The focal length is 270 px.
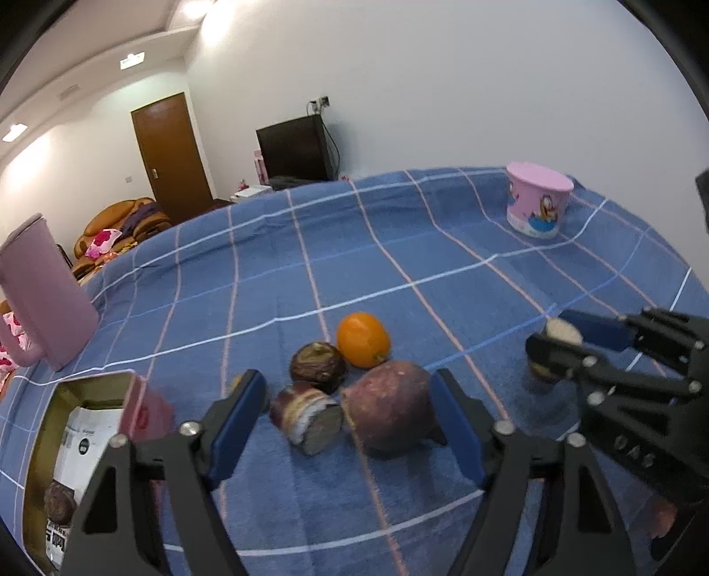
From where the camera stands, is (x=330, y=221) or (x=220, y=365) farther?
(x=330, y=221)

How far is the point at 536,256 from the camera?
260 mm

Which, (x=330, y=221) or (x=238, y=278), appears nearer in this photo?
(x=238, y=278)

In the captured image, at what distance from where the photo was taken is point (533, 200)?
0.881ft

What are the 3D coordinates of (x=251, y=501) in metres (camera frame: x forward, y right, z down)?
(0.117, -0.054, 0.114)

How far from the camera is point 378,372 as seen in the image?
0.130 metres

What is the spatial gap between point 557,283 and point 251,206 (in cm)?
39.5

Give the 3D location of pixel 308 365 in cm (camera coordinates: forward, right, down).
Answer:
(17.0, -2.5, 4.0)

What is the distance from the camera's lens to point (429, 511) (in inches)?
4.10

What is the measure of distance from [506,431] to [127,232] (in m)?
3.605

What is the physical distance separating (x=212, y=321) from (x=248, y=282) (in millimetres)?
66

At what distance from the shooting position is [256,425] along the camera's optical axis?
0.522 ft

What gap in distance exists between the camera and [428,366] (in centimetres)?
17.9

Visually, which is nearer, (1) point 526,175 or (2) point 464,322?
(2) point 464,322

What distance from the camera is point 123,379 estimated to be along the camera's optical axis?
0.467 ft

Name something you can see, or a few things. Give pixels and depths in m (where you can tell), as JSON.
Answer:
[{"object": "open gold-lined box", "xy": [42, 448]}, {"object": "reddish sweet potato", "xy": [387, 405], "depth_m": 0.118}, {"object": "striped cut stub", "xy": [306, 419], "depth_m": 0.129}, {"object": "dark round fruit", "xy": [319, 367], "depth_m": 0.168}]

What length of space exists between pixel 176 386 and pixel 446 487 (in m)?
0.217

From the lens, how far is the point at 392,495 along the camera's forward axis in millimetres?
116
